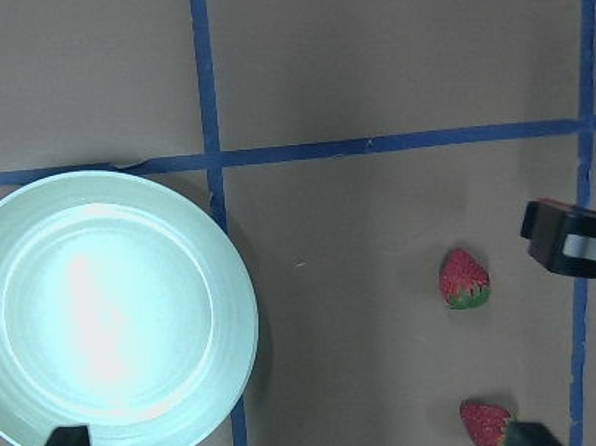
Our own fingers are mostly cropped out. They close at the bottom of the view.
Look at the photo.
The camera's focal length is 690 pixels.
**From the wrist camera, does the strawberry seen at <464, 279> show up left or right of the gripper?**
right

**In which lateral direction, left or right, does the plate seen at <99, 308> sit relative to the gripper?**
left

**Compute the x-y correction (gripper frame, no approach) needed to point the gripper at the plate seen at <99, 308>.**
left: 0.115 meters / down: 0.043 meters

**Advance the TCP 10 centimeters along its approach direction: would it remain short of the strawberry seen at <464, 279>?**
yes

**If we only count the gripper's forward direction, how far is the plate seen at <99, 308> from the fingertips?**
roughly 0.287 meters

